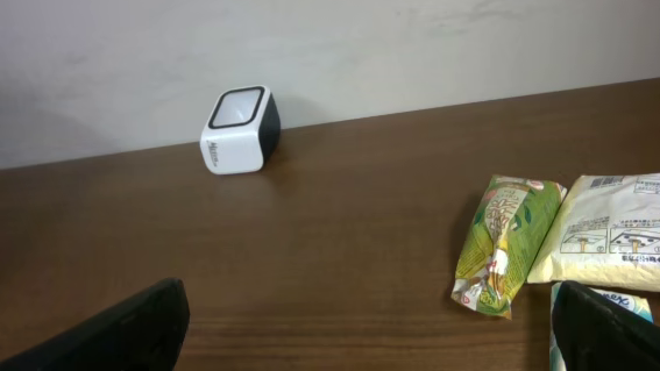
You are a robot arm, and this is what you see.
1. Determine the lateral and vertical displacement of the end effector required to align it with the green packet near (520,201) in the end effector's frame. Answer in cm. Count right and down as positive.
(11.9, 8.3)
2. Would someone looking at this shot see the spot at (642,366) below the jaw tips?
yes
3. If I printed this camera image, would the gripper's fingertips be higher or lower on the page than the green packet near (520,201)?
lower
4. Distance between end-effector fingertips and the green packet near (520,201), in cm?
23.7
